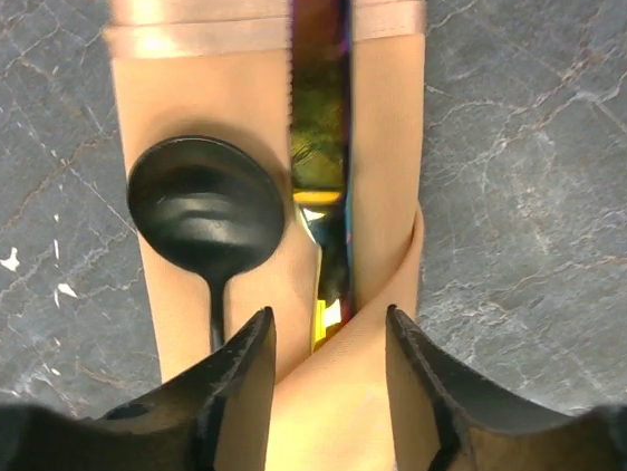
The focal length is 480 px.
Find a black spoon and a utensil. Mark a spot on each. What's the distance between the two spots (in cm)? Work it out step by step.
Black spoon: at (205, 202), depth ≈ 14.7 cm
Utensil: at (320, 47), depth ≈ 14.4 cm
Offset in the image plane ≈ 5.8 cm
Depth offset = 14.7 − 14.4 = 0.3 cm
Total distance = √(offset in the image plane² + depth offset²) = √(5.8² + 0.3²) = 5.8 cm
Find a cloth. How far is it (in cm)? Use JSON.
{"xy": [199, 53], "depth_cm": 15.2}
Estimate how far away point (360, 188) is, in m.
0.154
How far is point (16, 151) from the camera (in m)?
0.177
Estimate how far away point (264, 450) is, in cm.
11.3
